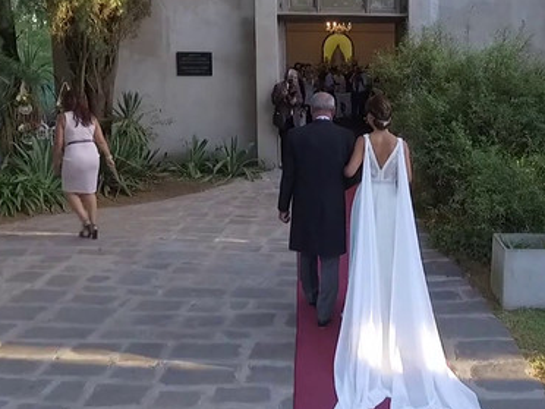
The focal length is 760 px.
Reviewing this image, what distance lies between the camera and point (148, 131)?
41.7 feet

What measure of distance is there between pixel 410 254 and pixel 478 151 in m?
2.78

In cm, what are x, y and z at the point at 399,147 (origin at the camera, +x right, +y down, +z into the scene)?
(76, -34, 448)

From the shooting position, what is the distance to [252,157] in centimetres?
1293

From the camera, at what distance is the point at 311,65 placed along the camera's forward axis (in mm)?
18867

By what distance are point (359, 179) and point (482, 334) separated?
1350 millimetres

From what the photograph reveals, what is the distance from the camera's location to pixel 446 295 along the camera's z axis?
589cm

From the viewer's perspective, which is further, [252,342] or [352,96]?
[352,96]

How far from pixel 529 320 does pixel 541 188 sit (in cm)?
150

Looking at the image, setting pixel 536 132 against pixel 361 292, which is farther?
pixel 536 132

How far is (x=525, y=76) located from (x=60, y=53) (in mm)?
7168

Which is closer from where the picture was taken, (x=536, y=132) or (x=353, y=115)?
(x=536, y=132)

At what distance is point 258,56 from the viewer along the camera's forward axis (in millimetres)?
12320

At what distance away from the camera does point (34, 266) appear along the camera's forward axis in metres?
7.14

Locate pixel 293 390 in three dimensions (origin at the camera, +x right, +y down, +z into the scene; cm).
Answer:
(13, 104, 426)

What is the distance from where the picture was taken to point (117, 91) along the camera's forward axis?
507 inches

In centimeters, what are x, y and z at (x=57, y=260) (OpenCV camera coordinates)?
(-194, 51, 732)

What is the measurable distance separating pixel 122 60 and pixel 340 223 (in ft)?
28.6

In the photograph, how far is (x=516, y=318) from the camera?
17.2 feet

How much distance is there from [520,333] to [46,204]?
657 centimetres

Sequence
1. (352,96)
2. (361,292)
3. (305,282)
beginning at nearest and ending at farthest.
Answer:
(361,292) < (305,282) < (352,96)

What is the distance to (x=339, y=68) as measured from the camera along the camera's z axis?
17896 millimetres

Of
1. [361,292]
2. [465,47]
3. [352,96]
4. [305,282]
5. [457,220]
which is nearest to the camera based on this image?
[361,292]
